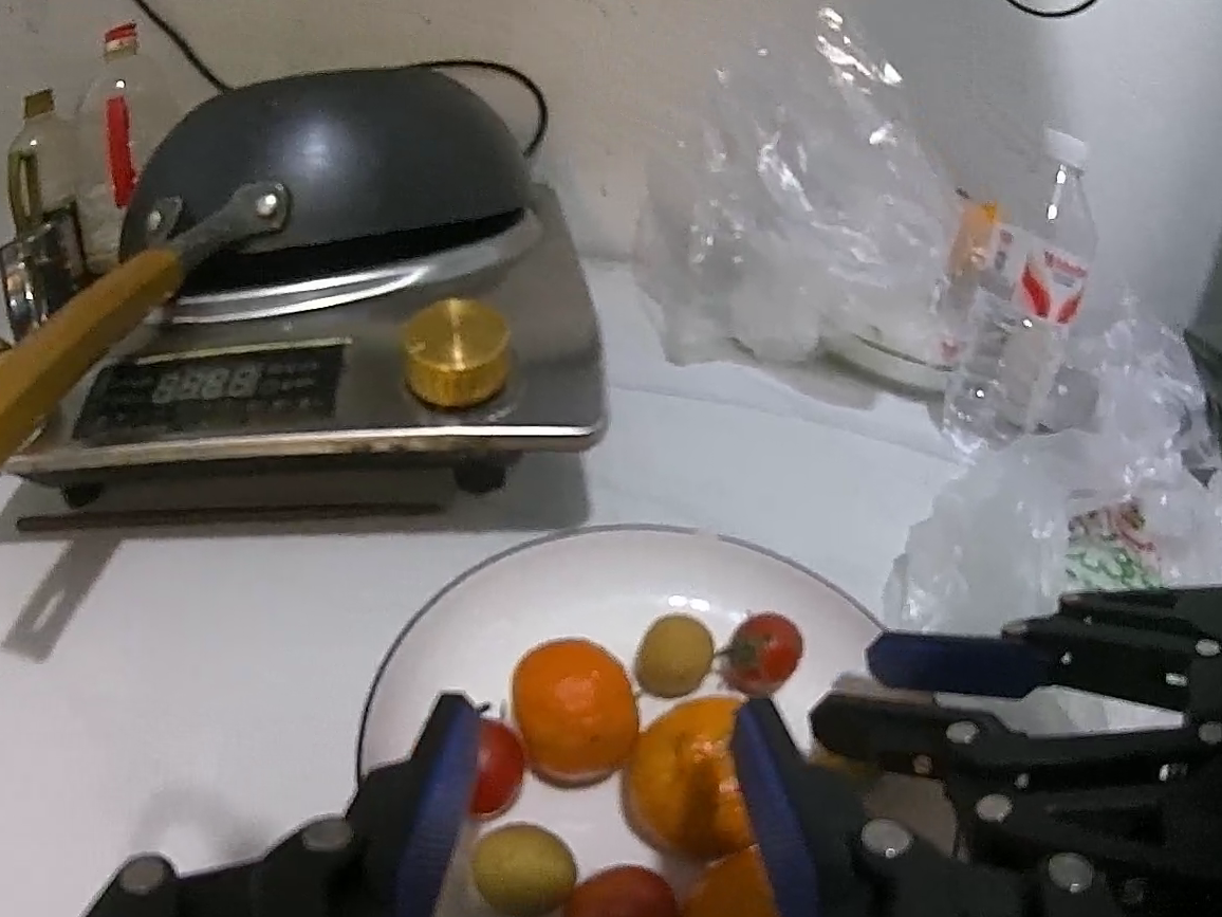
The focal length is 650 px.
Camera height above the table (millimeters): 185
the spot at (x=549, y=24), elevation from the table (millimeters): 240
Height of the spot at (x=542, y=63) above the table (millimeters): 198
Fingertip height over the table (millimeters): 72
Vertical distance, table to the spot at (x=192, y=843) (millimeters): 0
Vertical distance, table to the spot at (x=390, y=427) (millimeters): 64
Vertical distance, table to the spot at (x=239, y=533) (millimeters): 0
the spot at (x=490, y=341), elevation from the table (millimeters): 91
